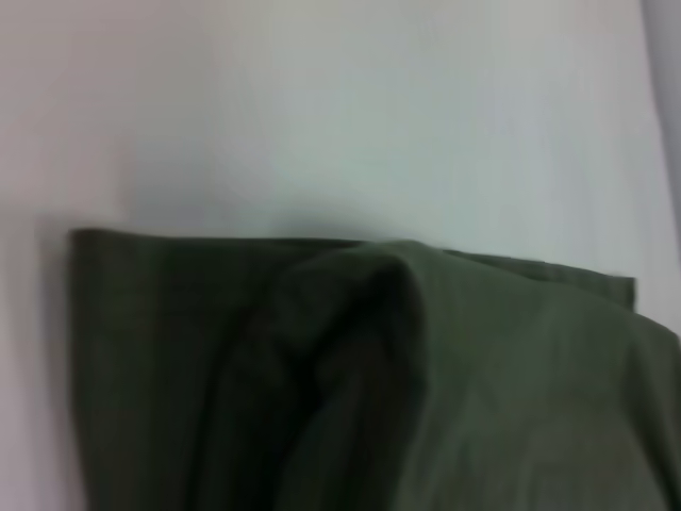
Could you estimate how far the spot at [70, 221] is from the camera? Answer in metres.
0.160
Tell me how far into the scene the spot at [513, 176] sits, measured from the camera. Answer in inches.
15.5
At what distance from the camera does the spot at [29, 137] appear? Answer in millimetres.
155
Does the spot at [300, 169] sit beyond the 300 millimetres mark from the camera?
Nope.
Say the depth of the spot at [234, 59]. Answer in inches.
8.5
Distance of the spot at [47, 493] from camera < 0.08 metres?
Nope.
